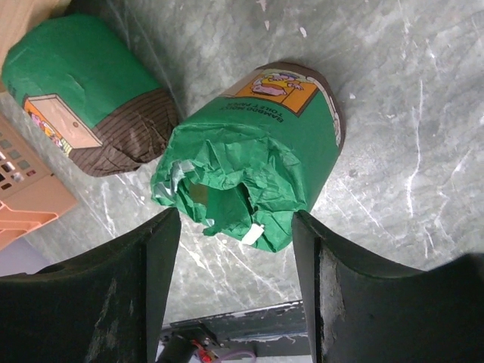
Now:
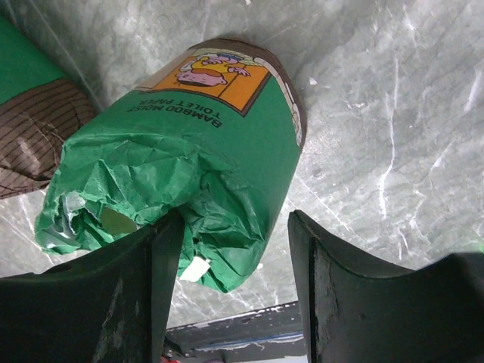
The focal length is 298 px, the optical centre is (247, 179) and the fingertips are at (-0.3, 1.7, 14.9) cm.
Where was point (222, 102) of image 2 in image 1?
[284, 106]
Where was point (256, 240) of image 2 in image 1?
[301, 203]
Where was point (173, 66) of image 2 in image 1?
[247, 81]
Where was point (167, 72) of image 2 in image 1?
[243, 85]
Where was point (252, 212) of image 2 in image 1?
[299, 182]
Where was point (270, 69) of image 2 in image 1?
[318, 86]
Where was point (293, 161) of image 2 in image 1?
[332, 156]
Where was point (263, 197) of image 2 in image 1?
[307, 174]
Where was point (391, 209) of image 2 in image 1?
[417, 209]
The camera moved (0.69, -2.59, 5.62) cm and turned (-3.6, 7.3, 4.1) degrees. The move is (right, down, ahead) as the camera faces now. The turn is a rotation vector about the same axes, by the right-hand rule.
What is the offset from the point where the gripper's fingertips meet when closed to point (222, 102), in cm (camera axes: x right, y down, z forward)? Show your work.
Same point in image 1: (284, 106)
Lens distortion: small
Corrected for the turn = (284, 106) rotated by (3.6, -7.3, -4.1) degrees = (240, 85)
Parallax in x = 240 − 222 = 18 px
Pixels from centre = 240 − 247 = -7 px
Depth = (focal length × move right − pixels from centre × move ahead) ÷ parallax = (298 × 0.69 − (-7) × 5.62) ÷ 18 = (205.62 − (-39.34)) ÷ 18 = 244.96 ÷ 18 = 13.6 cm
Right of the camera = (x − centre x) × depth ÷ focal length = (222 − 247) × 13.6 ÷ 298 = -1.1 cm
Down from the camera = (y − centre y) × depth ÷ focal length = (102 − 179) × 13.6 ÷ 298 = -3.5 cm
Offset = (right, down, depth) − fingertips = (-1.1, -3.5, 13.6) − (-0.3, 1.7, 14.9) = (-0.8, -5.2, -1.3) cm
Between the fingers? no
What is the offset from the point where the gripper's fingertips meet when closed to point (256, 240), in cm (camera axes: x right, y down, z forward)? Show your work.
Same point in image 1: (301, 203)
Lens distortion: small
Corrected for the turn = (301, 203) rotated by (3.6, -7.3, -4.1) degrees = (263, 181)
Parallax in y = 181 − 240 = -59 px
Pixels from centre = 181 − 179 = 2 px
Depth = (focal length × move down − pixels from centre × move ahead) ÷ parallax = (298 × (-2.59) − 2 × 5.62) ÷ (-59) = (-771.82 − 11.24) ÷ (-59) = -783.06 ÷ (-59) = 13.3 cm
Right of the camera = (x − centre x) × depth ÷ focal length = (256 − 247) × 13.3 ÷ 298 = 0.4 cm
Down from the camera = (y − centre y) × depth ÷ focal length = (240 − 179) × 13.3 ÷ 298 = 2.7 cm
Offset = (right, down, depth) − fingertips = (0.4, 2.7, 13.3) − (-0.3, 1.7, 14.9) = (0.7, 1.0, -1.6) cm
Between the fingers? yes
